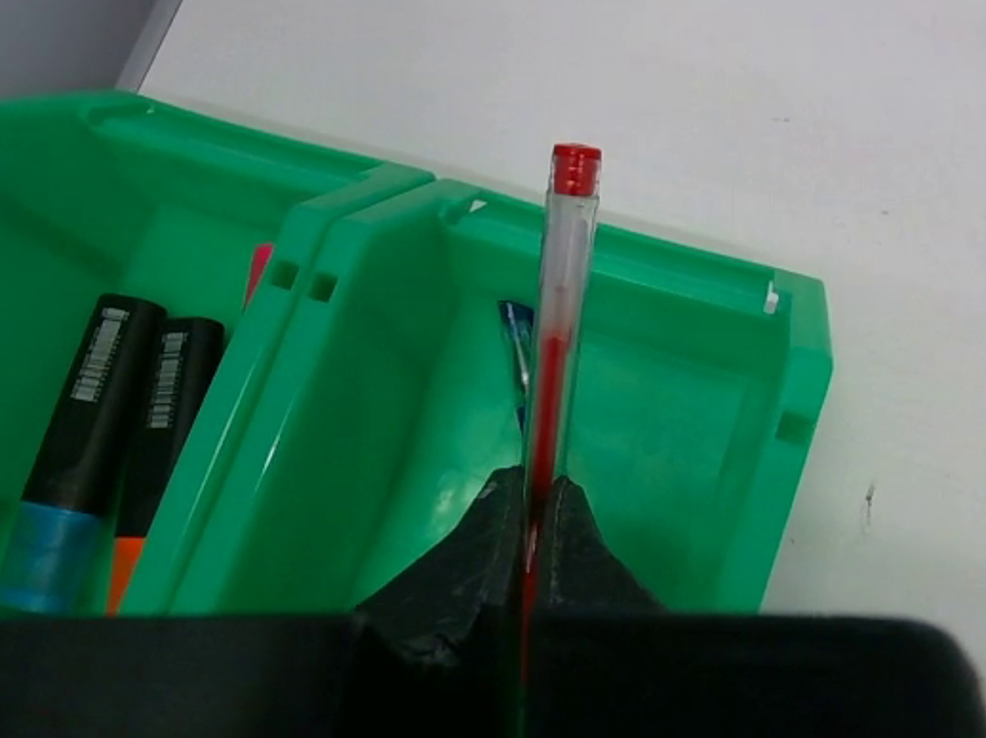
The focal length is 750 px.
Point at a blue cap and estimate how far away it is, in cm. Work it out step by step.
Pixel: (50, 548)
Opposite edges: (8, 549), (87, 571)
Span in the image = √((87 - 8)² + (571 - 549)²) = 82 px
True span ≈ 2.4 cm
Distance from the camera = focal length × true span / span in the image = 750 × 2.4 / 82 = 22.0 cm
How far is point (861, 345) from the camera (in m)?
0.239
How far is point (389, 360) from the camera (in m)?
0.208
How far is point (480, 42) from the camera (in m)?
0.277
